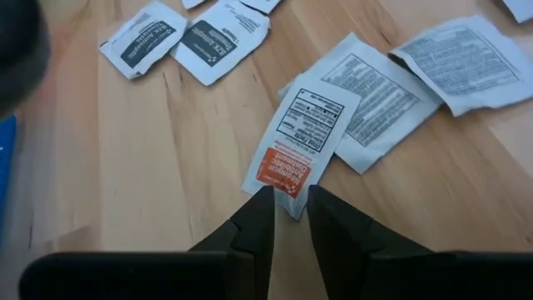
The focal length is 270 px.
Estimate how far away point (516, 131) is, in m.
0.11
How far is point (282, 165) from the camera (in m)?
0.12
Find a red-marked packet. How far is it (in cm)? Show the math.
Position in the image: (317, 108)
Edge pixels: (268, 127), (329, 159)
Size in the image = sqrt((329 - 268)**2 + (159 - 127)**2) = 69 px
True size ~ 3.2 cm
Distance from the camera = focal length * true size / size in the image = 270 * 3.2 / 69 = 12.5 cm
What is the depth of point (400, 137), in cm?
11.3
